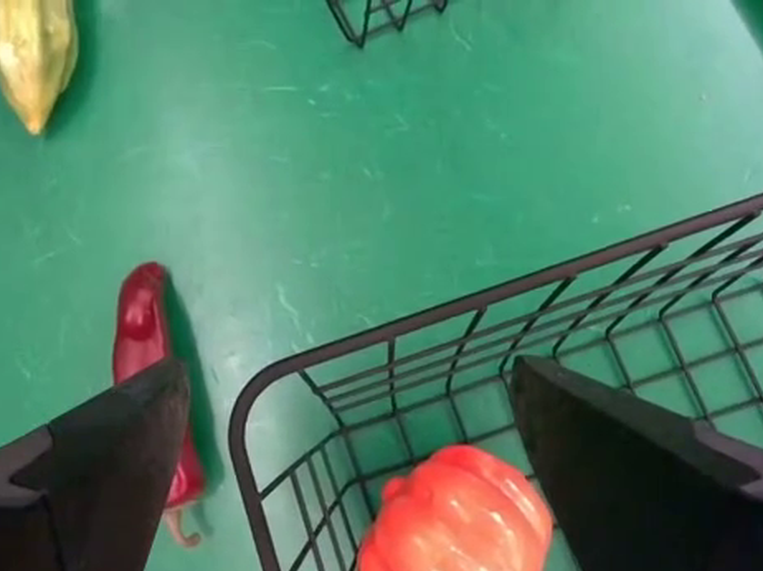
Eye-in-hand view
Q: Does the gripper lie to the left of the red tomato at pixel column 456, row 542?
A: Yes.
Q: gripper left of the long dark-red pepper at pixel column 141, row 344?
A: No.
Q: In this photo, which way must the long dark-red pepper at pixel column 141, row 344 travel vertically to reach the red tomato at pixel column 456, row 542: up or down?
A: down
